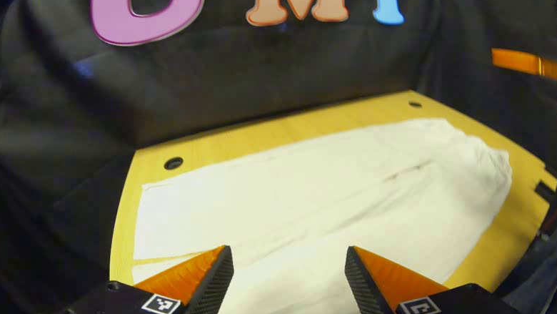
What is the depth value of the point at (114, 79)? 44.1 centimeters
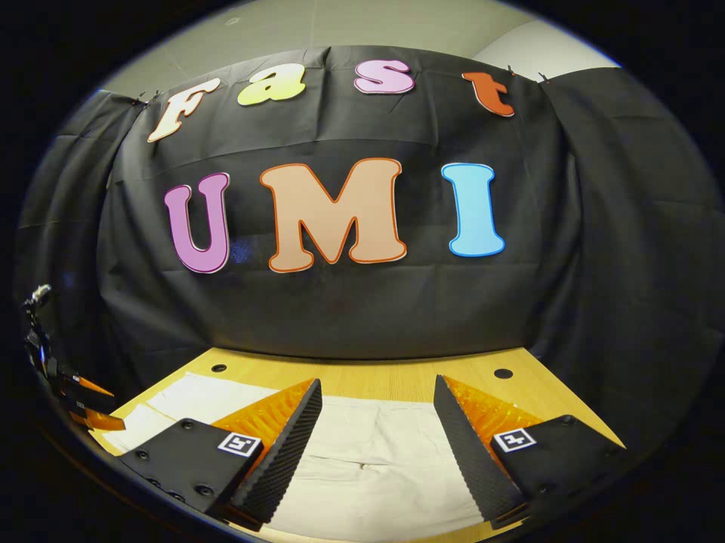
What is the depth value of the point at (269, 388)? 46.7 centimeters
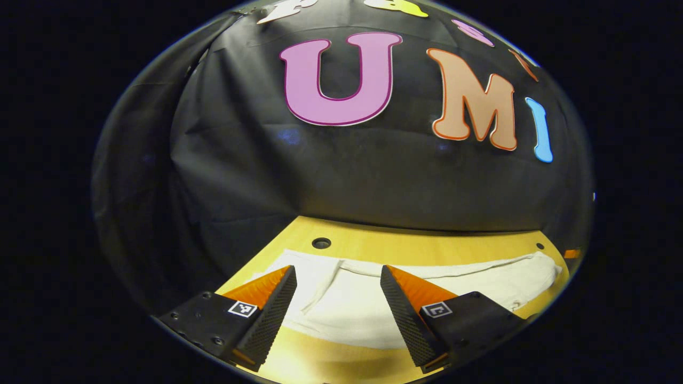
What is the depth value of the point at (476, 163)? 34.1 centimeters
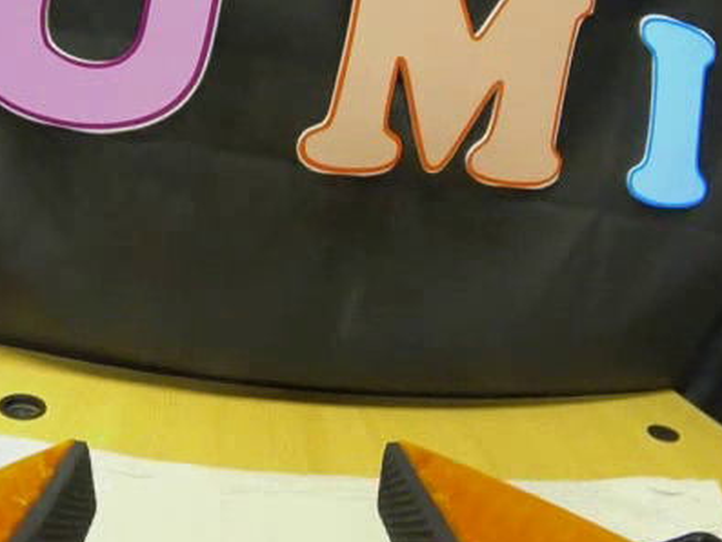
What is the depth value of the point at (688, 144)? 68.8 centimeters
